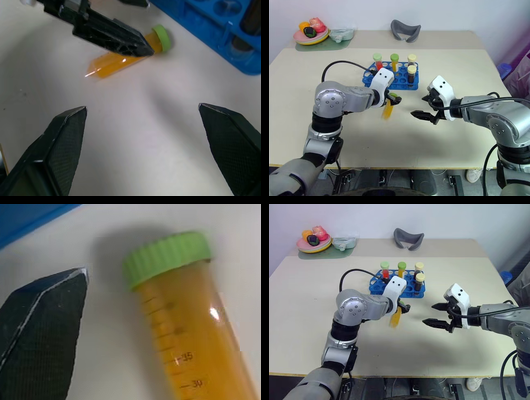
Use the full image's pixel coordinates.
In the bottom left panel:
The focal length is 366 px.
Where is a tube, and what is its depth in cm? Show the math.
Position in the image: (204, 369)
Endpoints: (164, 372), (239, 347)
Span in pixels = sqrt((239 - 164)**2 + (372 - 347)**2) = 79 px
True span ~ 2.9 cm
Depth = focal length * true span / span in pixels = 366 * 2.9 / 79 = 13.4 cm
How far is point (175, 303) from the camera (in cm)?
13.3
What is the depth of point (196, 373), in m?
0.128
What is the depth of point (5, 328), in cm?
6.5
